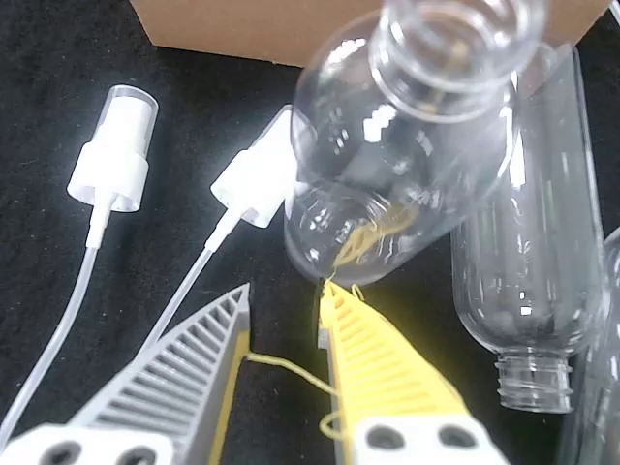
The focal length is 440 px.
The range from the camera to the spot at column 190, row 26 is 0.178 meters.
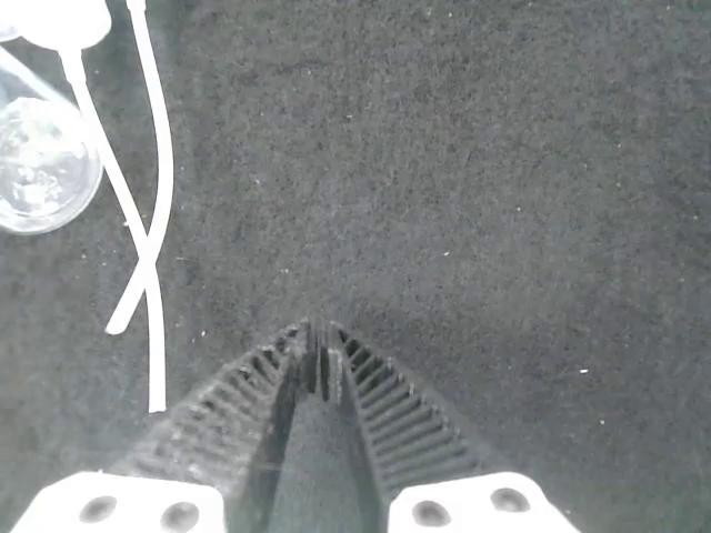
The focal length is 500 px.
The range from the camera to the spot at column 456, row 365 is 0.174 meters.
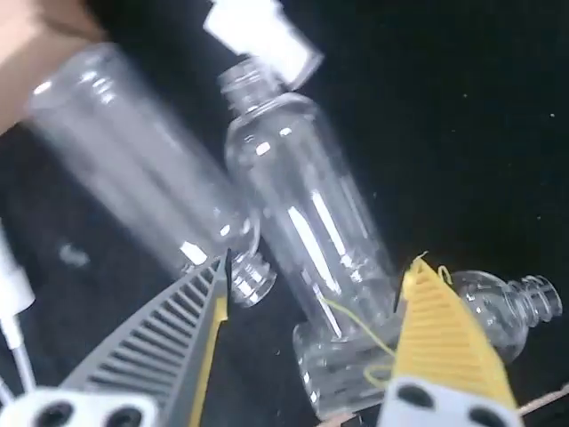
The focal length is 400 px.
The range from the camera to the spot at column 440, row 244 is 0.194 meters.
